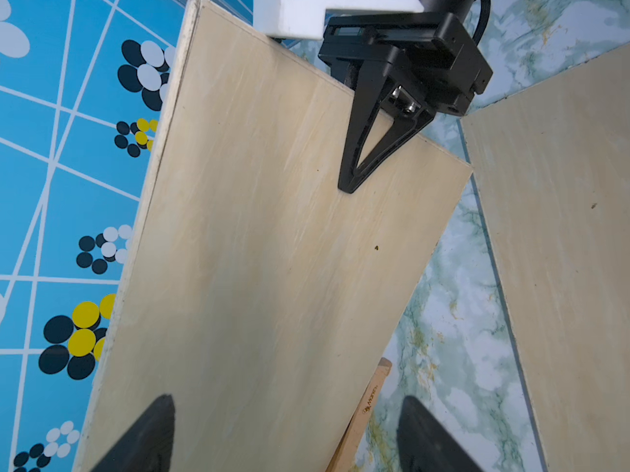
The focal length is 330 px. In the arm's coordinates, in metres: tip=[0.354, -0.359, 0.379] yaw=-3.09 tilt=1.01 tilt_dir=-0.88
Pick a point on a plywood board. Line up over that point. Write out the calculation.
Plywood board: at (265, 258)
Spot straight below the gripper: (512, 350)
Gap right in the image ~ -0.089 m
Gap up in the image ~ 0.067 m
Image right, in the arm's axes = (cos(yaw), sin(yaw)) = (cos(-3.09), sin(-3.09)) = (-0.999, -0.052)
Image up, in the arm's axes = (-sin(yaw), cos(yaw)) = (0.052, -0.999)
Move = gap right * image right + gap up * image up = -0.089 * (-0.999, -0.052) + 0.067 * (0.052, -0.999) = (0.092, -0.062) m
New position = tip + move = (0.354, -0.359) + (0.092, -0.062) = (0.446, -0.421) m
Length of the move = sqrt(0.092**2 + (-0.062)**2) = 0.111 m
Lined up before moving (within 0.02 m)? 0.111 >= 0.02, so no
